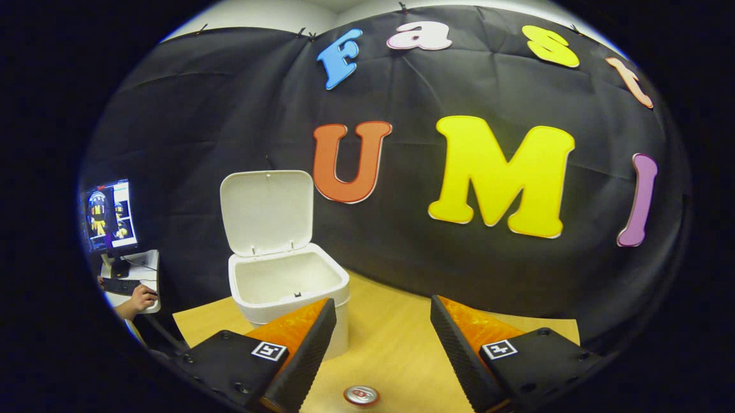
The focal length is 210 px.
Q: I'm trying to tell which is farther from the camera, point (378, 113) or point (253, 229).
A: point (378, 113)
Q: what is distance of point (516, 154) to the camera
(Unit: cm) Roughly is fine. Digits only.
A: 37
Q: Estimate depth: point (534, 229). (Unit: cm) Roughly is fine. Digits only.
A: 36
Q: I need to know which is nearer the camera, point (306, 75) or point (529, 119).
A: point (529, 119)
